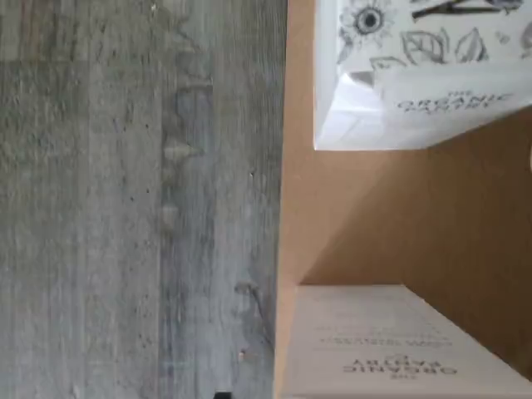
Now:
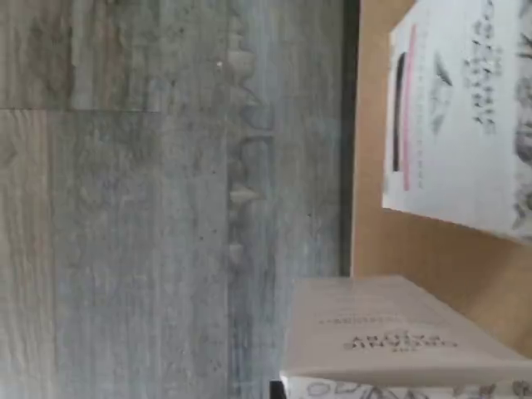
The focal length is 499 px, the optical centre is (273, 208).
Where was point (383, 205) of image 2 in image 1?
[315, 148]
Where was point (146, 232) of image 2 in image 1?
[72, 191]
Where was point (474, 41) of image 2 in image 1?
out of view
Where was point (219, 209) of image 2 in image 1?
[152, 166]
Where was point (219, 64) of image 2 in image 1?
[153, 7]
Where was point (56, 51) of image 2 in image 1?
out of view
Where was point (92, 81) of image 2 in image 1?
[19, 29]
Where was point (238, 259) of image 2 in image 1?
[173, 223]
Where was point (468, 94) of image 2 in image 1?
out of view
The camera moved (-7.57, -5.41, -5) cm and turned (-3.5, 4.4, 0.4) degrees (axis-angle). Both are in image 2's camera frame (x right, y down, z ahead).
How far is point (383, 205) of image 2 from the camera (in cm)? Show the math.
Match in image 1: (315, 148)
Lens distortion: small
Without the rotation = (315, 148) rotated by (3.5, -4.4, -0.4) degrees = (276, 117)
Shift in x = 276 - 383 = -107 px
Pixels from centre = 276 - 273 = 3 px
Depth = (focal length × move right - pixels from centre × move ahead) / shift = (499 × (-7.57) - 3 × (-5)) / (-107) = (-3777.43 - (-15)) / (-107) = -3762.43 / (-107) = 35.2 cm
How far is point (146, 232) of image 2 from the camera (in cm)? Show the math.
Match in image 1: (72, 191)
Lens distortion: small
Without the rotation = (72, 191) rotated by (3.5, -4.4, -0.4) degrees = (25, 161)
Shift in x = 25 - 146 = -121 px
Pixels from centre = 25 - 273 = -248 px
Depth = (focal length × move right - pixels from centre × move ahead) / shift = (499 × (-7.57) - (-248) × (-5)) / (-121) = (-3777.43 - 1240) / (-121) = -5017.43 / (-121) = 41.5 cm
